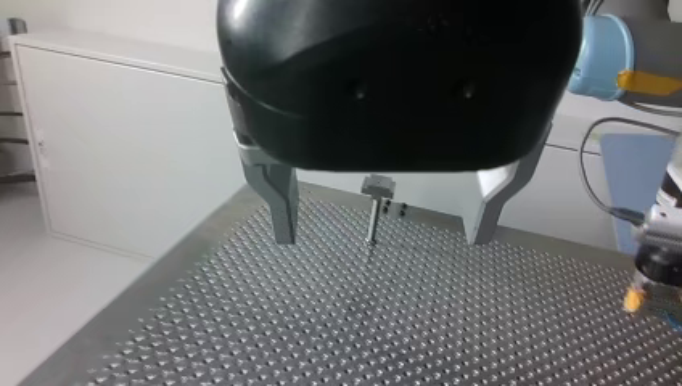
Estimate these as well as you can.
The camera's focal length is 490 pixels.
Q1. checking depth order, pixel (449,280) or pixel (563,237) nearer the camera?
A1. Pixel (449,280)

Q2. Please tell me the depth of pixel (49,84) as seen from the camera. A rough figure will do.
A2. Around 1.5 meters

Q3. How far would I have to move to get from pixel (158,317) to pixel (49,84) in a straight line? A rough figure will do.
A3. Around 1.3 meters

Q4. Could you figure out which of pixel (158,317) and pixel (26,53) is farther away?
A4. Pixel (26,53)

